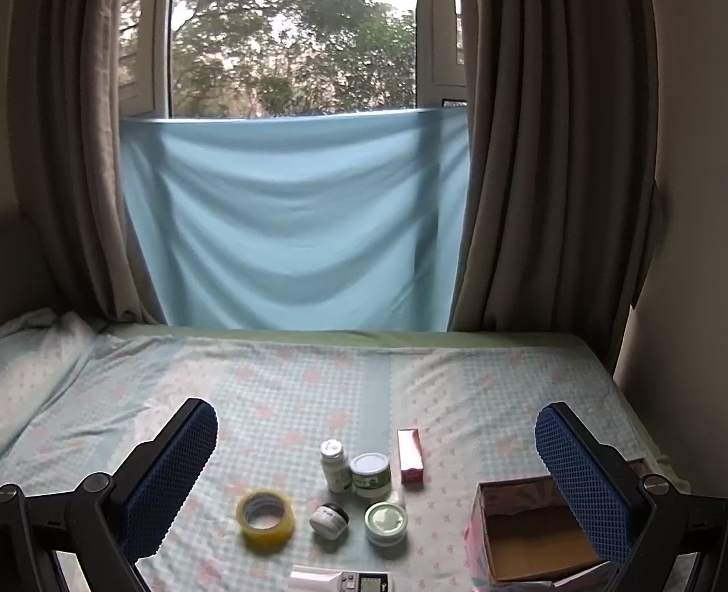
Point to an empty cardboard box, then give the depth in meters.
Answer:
[539,541], 0.483 meters

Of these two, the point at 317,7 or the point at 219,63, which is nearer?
the point at 317,7

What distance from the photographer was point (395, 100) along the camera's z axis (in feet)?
3.485

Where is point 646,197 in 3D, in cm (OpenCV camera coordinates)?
(76.4, -27.2, 80.2)

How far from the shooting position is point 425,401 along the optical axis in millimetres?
828

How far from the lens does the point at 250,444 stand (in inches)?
28.34

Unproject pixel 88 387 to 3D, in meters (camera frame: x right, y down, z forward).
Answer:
(-0.777, 0.254, 0.842)

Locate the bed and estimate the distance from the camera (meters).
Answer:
(89, 399), 0.802 meters

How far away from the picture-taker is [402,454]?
66.8cm

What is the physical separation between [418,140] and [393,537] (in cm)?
102.5

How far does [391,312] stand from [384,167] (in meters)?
0.498

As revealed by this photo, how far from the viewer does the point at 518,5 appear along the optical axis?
27.10 inches

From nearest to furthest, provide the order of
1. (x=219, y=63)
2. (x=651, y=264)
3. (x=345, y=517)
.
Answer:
1. (x=345, y=517)
2. (x=651, y=264)
3. (x=219, y=63)

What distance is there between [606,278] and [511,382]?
453mm

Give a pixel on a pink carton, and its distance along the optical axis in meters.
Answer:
(410,456), 0.665 meters

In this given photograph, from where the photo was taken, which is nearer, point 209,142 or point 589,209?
point 589,209

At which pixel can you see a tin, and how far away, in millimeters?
(370, 475), 593 millimeters

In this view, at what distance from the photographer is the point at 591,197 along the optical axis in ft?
3.019

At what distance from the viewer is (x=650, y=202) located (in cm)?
80.5

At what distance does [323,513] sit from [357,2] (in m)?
1.327

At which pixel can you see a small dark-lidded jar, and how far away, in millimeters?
(330, 519), 528 millimeters

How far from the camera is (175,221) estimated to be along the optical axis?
1217 mm

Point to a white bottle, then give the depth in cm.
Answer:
(333,464), 59.8 cm
